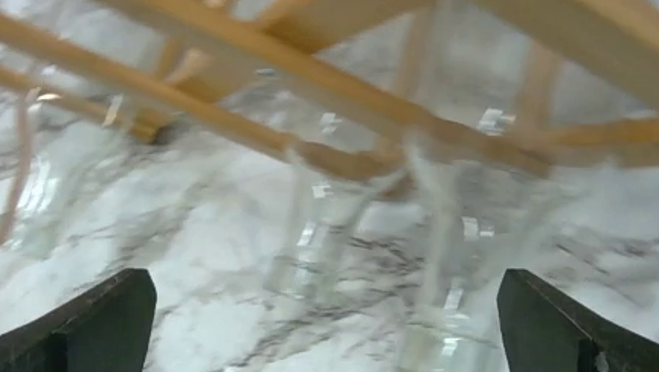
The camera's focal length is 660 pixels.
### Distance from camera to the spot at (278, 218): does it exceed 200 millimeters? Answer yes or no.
yes

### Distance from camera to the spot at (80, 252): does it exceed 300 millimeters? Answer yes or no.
yes

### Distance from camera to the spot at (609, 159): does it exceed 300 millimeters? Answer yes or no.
no

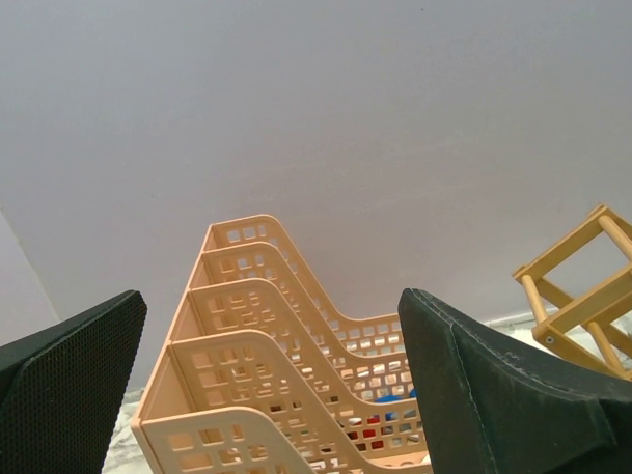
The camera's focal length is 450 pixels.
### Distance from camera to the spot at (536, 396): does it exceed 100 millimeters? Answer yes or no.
no

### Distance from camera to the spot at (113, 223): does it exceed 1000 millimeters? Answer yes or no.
no

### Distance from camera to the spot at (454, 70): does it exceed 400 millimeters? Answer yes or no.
yes

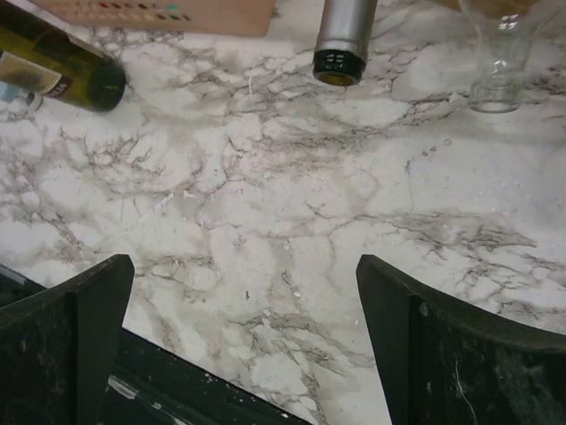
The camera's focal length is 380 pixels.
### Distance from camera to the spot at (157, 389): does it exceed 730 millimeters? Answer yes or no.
no

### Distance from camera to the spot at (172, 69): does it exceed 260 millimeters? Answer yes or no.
yes

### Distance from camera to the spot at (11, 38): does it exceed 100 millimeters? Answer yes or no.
yes

